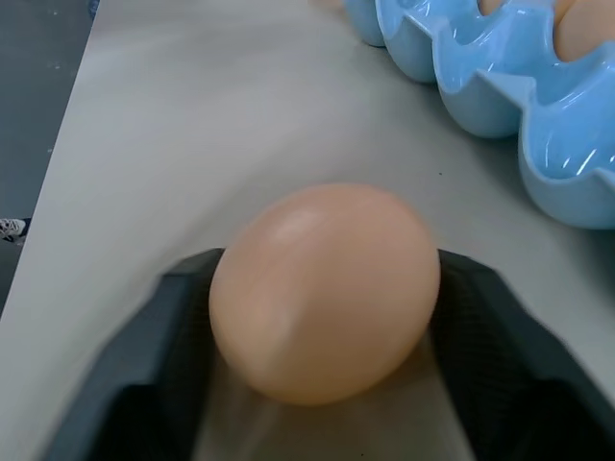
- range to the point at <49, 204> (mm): 119
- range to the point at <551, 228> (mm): 115
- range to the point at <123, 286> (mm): 99
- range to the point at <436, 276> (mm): 78
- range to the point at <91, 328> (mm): 90
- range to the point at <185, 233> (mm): 113
